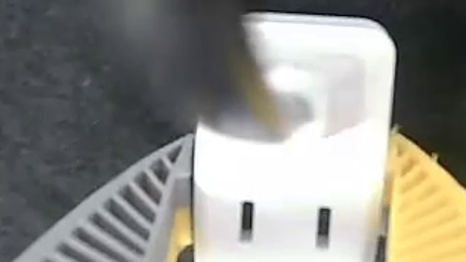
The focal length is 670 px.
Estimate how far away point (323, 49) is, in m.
0.104
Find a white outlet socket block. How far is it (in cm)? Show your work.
Location: (286, 210)
Opposite edges: (195, 172), (382, 190)
Apparent span = √((382 - 195)² + (190 - 172)²) = 188 px
Real span ≈ 3.0 cm
Depth = focal length · real span / apparent span = 670 · 3.0 / 188 = 10.7 cm
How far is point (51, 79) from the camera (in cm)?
12.1
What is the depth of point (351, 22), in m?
0.106
